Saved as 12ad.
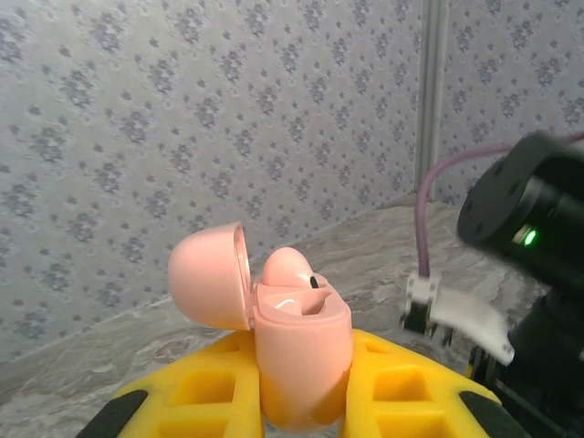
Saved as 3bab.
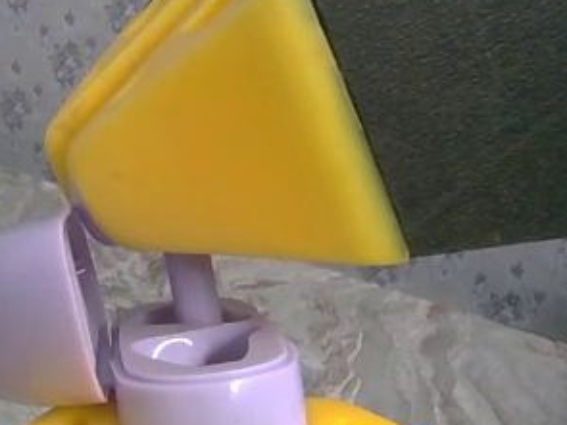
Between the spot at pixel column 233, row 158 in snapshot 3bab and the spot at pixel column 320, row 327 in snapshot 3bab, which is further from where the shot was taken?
The spot at pixel column 320, row 327 in snapshot 3bab.
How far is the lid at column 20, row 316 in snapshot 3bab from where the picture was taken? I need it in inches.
2.9 in.
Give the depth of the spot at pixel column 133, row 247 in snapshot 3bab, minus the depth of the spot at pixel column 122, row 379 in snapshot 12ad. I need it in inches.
-15.3 in.
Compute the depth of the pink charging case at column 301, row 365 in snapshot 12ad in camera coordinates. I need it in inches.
2.6 in.
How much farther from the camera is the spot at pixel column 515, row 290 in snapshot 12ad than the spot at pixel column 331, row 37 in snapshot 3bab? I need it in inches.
19.1 in.
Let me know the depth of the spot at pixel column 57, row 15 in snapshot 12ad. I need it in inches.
17.9 in.
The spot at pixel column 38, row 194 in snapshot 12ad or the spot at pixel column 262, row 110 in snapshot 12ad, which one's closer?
The spot at pixel column 38, row 194 in snapshot 12ad.
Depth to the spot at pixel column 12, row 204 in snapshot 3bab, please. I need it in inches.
26.2 in.
